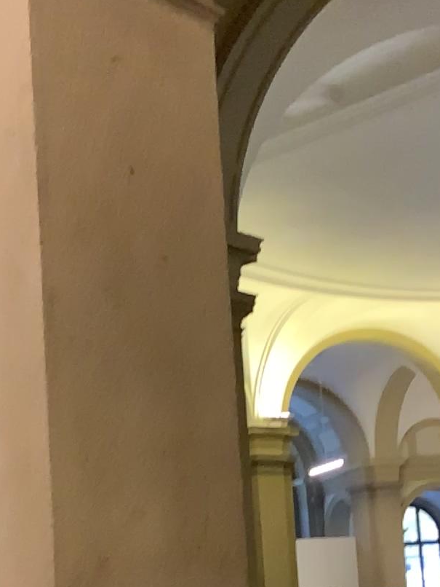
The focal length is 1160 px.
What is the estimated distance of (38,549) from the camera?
2133mm

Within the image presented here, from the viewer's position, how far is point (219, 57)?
2757 millimetres

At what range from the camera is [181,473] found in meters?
2.34

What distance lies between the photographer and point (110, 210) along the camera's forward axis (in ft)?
7.72

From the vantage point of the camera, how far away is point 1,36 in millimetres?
2367

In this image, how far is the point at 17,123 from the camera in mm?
2322

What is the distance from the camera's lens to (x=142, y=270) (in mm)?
2393
